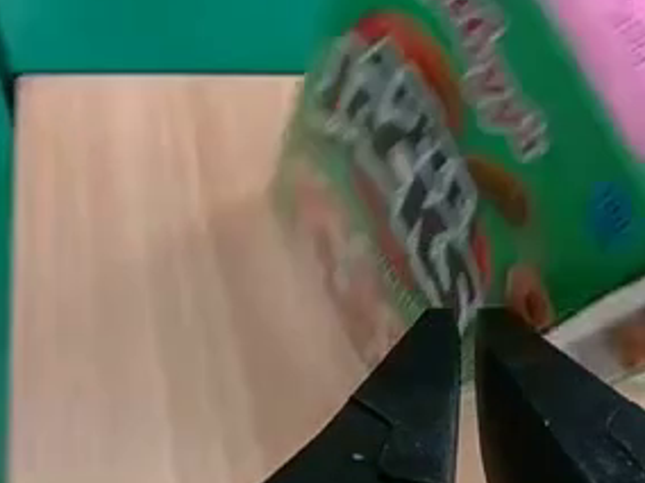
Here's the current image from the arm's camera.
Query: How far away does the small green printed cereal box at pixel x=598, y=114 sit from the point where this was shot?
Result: 8.1 cm
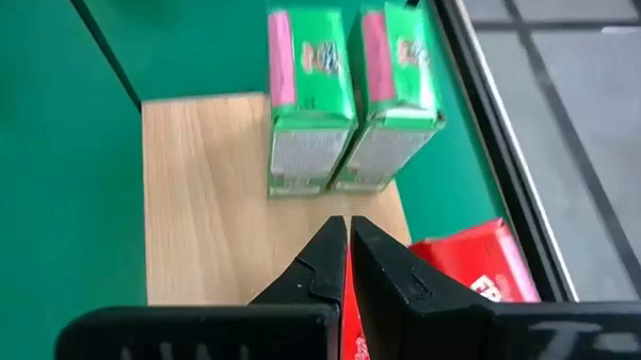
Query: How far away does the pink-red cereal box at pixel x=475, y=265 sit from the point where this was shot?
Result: 14.6 cm
